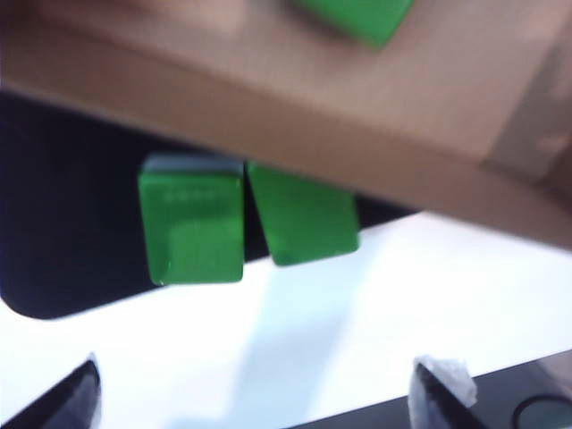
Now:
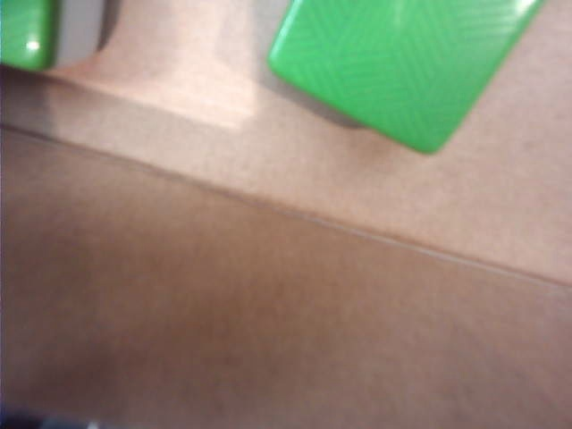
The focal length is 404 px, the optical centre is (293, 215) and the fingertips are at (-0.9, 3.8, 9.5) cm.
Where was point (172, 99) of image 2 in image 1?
[193, 18]
